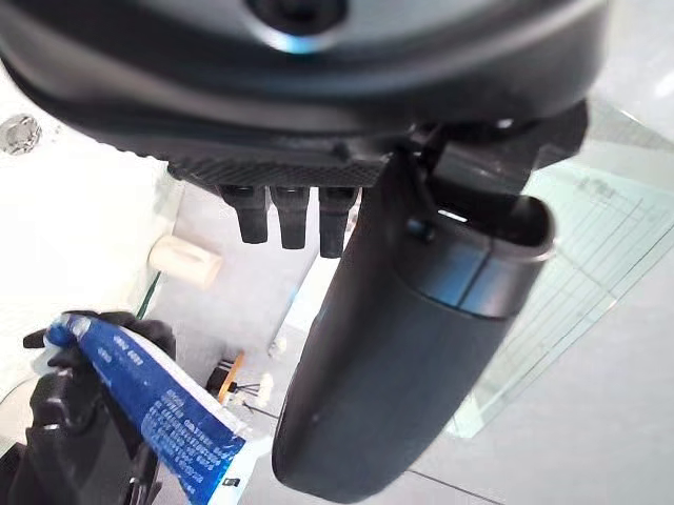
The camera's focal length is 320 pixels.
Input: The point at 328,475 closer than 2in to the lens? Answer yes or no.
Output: no
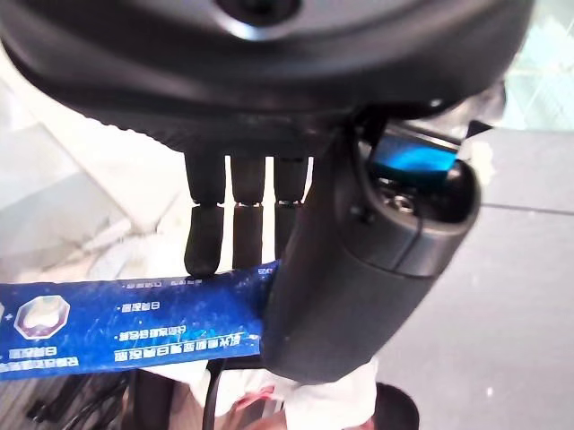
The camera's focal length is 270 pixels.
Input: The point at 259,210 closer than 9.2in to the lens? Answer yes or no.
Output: yes
